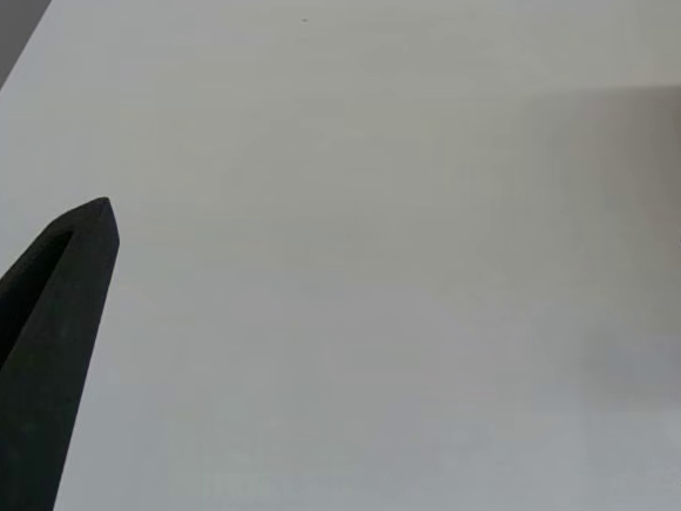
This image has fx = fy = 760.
<question>Depth estimate for the spot at (317, 82), please. Give it in centimetres.</question>
<answer>46.6</answer>
<question>Tell me if the spot at (606, 121) is farther away than the spot at (405, 28). Write 1 for yes and 0 for no.</question>
<answer>0</answer>
<question>Compute the depth of the spot at (342, 180) in camera coordinates. Give it in centimetres.</question>
<answer>40.5</answer>
<question>For this image, determine the depth of the spot at (173, 128). Give it in centimetres.</question>
<answer>44.5</answer>
<question>Is the spot at (551, 459) in front of the spot at (489, 113), as seen from the camera? Write 1 for yes and 0 for no.</question>
<answer>1</answer>
